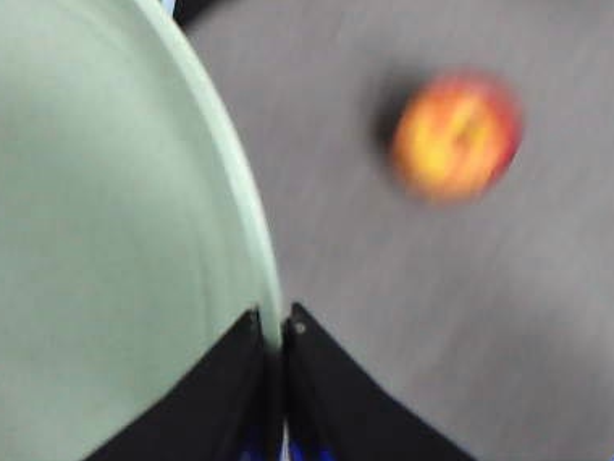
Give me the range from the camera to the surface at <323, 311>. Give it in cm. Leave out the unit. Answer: 44.8
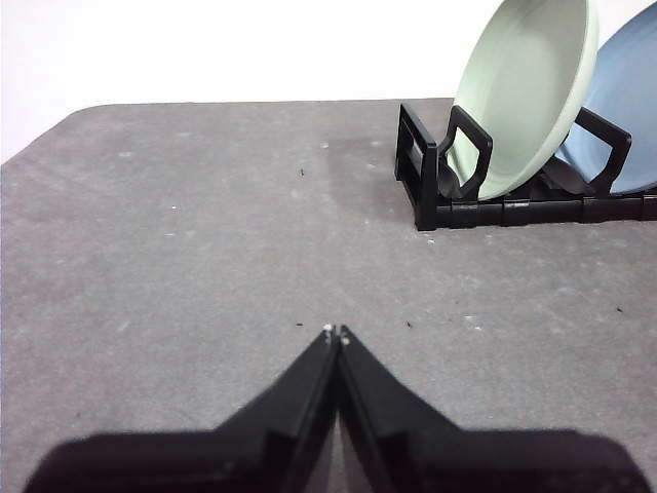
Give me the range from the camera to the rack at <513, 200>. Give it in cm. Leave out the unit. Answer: 41.2
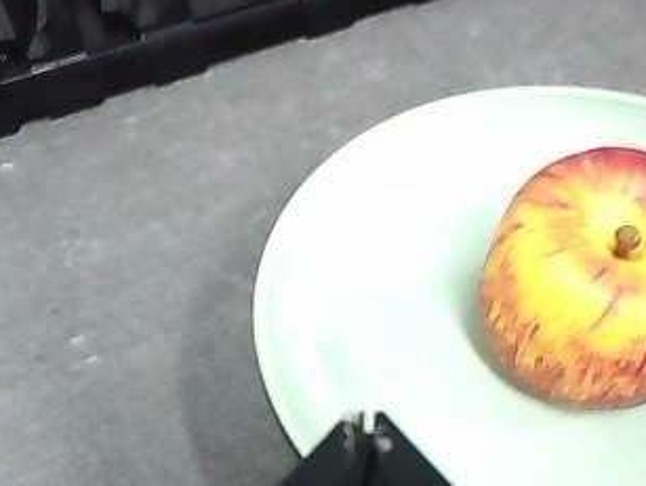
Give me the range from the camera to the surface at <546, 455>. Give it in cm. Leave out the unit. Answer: 27.9
